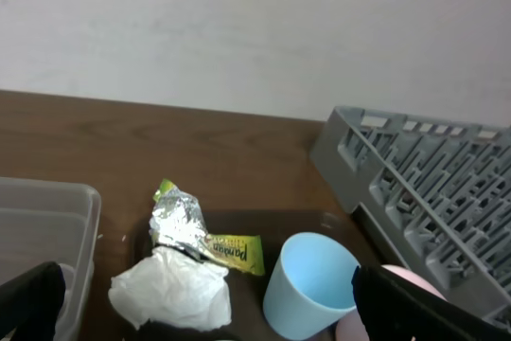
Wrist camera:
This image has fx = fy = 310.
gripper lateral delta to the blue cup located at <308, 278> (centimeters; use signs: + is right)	9.9
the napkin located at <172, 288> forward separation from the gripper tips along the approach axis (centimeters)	14.1
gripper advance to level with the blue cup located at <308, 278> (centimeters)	16.0
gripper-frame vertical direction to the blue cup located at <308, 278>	down
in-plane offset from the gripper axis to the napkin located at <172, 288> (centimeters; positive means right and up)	[-3.6, -15.6]
